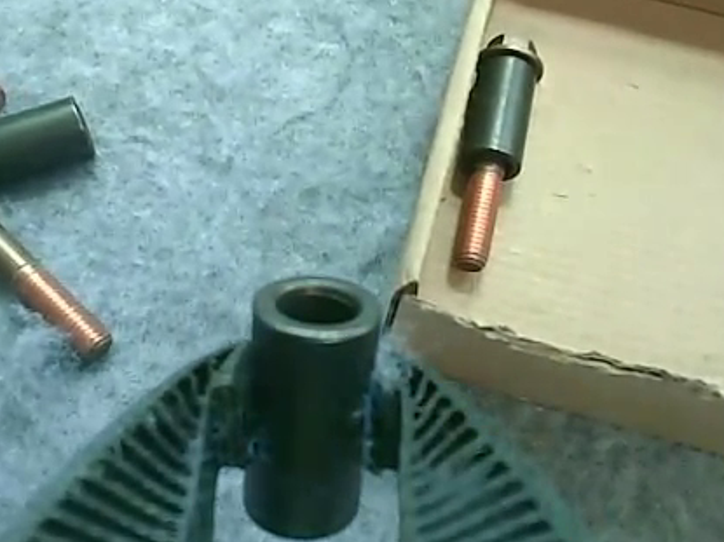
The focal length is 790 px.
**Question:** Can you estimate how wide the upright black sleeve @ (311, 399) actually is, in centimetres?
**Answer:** 1.9

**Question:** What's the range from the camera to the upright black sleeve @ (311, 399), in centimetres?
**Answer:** 11.4

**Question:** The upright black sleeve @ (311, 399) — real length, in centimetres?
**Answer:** 4.0

